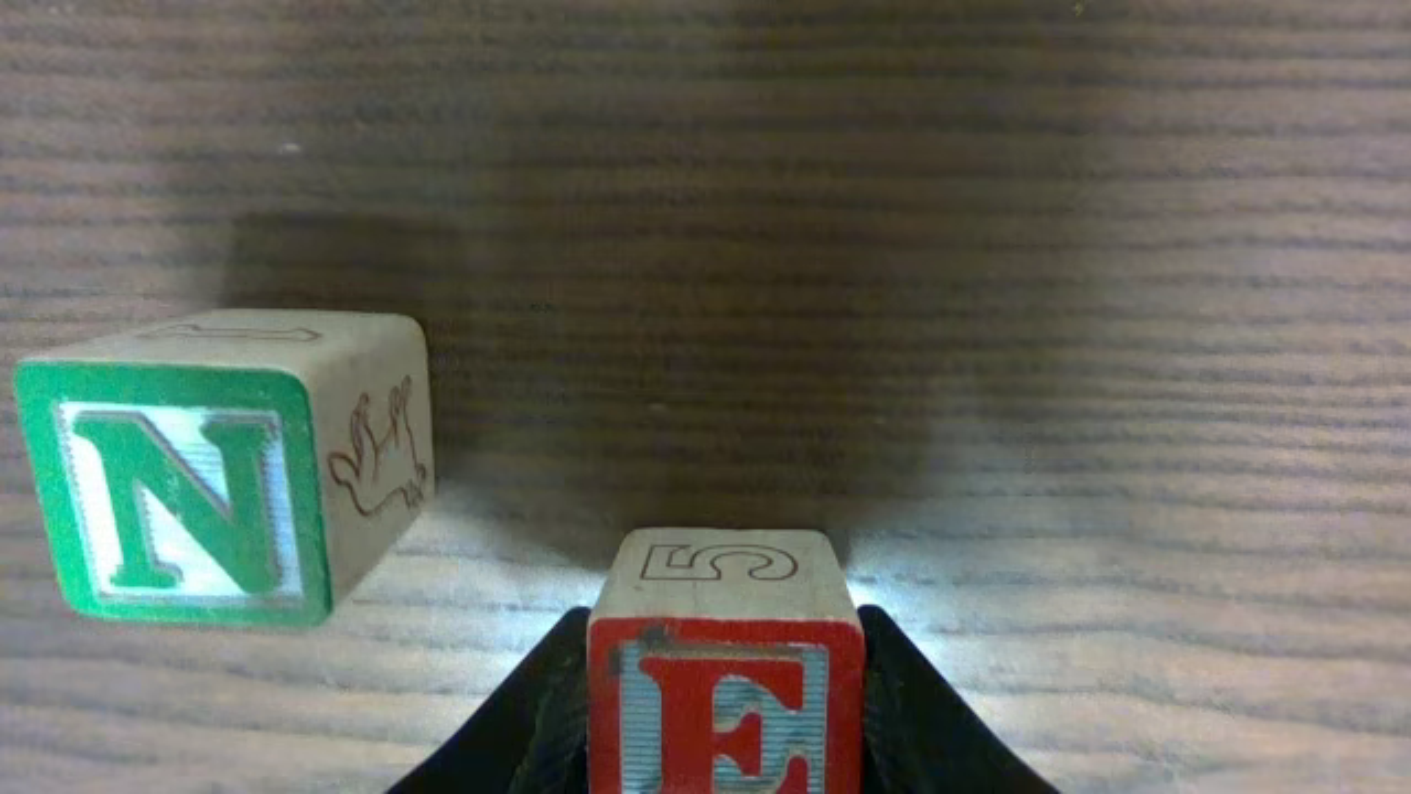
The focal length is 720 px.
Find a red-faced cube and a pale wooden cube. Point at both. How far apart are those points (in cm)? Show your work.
Red-faced cube: pixel (728, 649), depth ≈ 7.3 cm
Pale wooden cube: pixel (228, 426), depth ≈ 7.0 cm
Offset in the image plane ≈ 5.5 cm
Depth offset = 7.3 - 7.0 = 0.3 cm
Distance = sqrt(offset in the image plane^2 + depth offset^2) = sqrt(5.5^2 + 0.3^2) = 5.5 cm
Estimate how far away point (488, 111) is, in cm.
9.0
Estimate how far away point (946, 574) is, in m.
0.11
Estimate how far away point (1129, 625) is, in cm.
11.0
